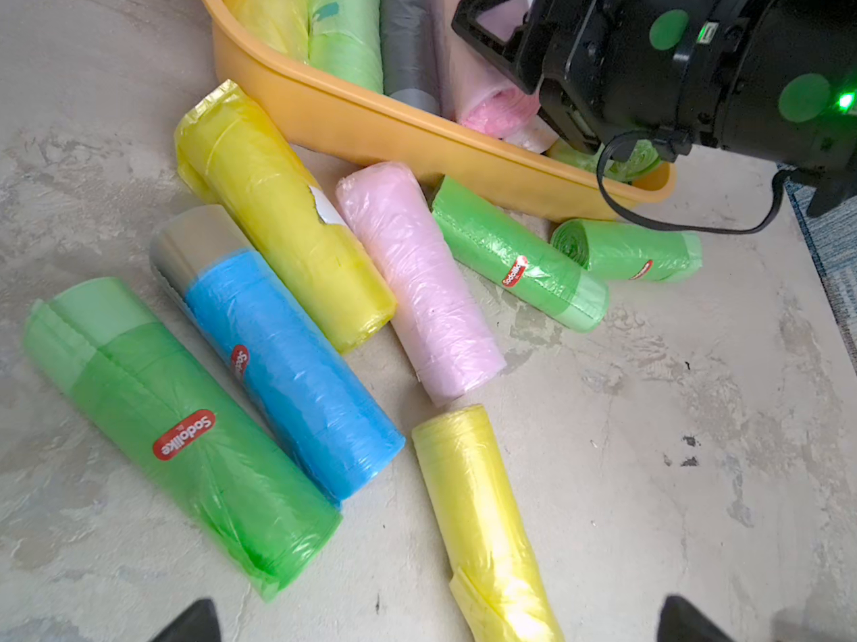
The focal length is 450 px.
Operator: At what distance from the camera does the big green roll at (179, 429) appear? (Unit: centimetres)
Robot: 18.5 cm.
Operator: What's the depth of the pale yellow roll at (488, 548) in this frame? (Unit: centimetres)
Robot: 23.1 cm.
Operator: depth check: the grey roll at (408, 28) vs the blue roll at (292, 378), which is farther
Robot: The grey roll.
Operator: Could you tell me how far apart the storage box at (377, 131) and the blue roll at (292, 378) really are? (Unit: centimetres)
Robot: 14.5 cm.
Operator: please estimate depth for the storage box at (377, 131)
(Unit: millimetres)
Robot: 262 mm.
